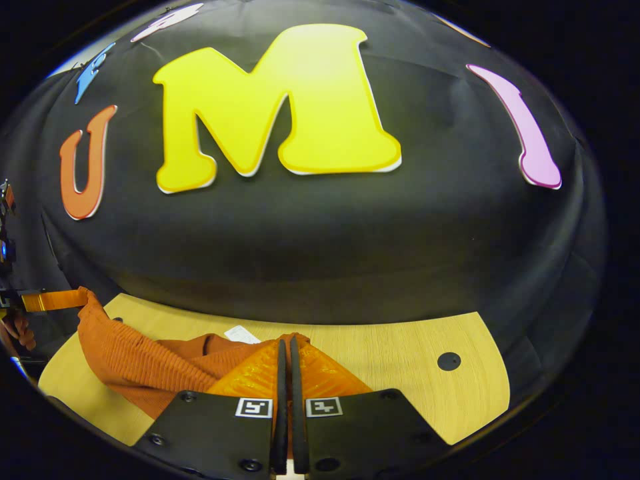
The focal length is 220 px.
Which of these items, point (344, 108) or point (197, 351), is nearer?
point (344, 108)

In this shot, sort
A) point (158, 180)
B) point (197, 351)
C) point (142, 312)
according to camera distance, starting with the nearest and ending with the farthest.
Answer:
point (158, 180), point (197, 351), point (142, 312)

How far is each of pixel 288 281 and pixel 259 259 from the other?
0.218ft

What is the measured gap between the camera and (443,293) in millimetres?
359

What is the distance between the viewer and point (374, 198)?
26.3cm

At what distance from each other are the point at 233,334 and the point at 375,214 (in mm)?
397

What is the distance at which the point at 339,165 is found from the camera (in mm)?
247

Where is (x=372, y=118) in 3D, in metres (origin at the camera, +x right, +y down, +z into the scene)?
(0.072, -0.171, 0.221)

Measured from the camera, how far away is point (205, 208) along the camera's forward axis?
0.275 m

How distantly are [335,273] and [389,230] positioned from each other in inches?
4.45

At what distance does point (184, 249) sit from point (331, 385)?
337mm

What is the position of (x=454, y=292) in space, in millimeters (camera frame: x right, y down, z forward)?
(278, 115, 359)

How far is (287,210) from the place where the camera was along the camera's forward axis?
0.274 m

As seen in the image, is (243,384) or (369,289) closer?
(243,384)

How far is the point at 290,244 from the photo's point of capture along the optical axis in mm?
298

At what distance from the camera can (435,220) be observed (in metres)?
0.275

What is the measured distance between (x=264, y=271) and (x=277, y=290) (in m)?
0.054

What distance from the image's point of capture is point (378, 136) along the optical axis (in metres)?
0.230

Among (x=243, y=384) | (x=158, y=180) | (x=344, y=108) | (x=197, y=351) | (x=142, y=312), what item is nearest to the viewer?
(x=243, y=384)

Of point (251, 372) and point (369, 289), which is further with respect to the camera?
point (369, 289)

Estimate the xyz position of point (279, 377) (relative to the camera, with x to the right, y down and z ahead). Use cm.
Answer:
(-1.7, 7.6, 8.2)

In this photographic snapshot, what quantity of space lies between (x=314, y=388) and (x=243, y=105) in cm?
32.8

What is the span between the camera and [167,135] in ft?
0.743
